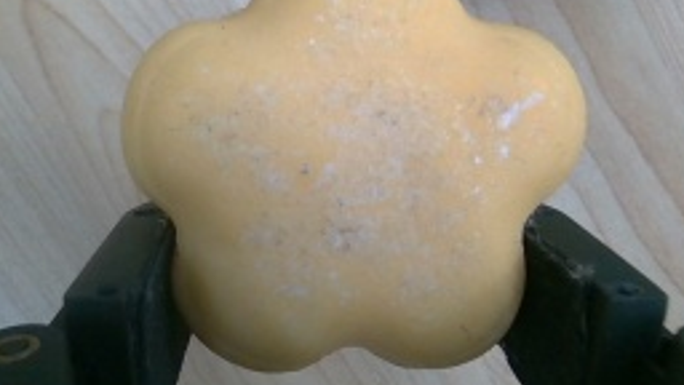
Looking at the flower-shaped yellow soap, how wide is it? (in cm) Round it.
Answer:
5
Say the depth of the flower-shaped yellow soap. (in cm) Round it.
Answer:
6
